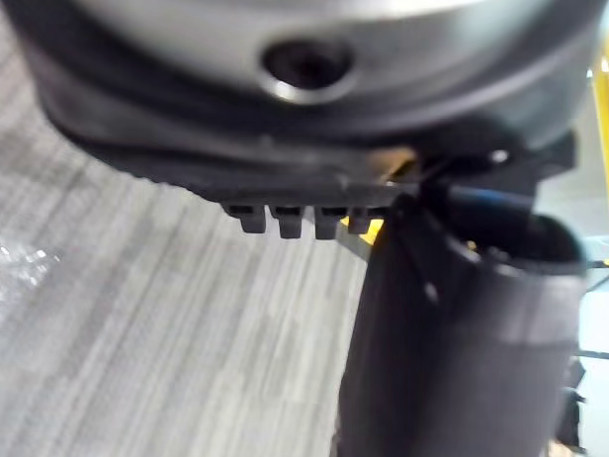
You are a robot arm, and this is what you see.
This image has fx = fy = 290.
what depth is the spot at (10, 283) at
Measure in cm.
Approx. 49 cm
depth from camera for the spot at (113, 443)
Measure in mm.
Approx. 563 mm
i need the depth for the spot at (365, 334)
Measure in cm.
Approx. 6 cm
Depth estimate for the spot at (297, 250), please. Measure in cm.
Approx. 93 cm
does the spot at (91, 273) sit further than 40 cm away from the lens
Yes
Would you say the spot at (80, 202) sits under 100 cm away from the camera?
Yes
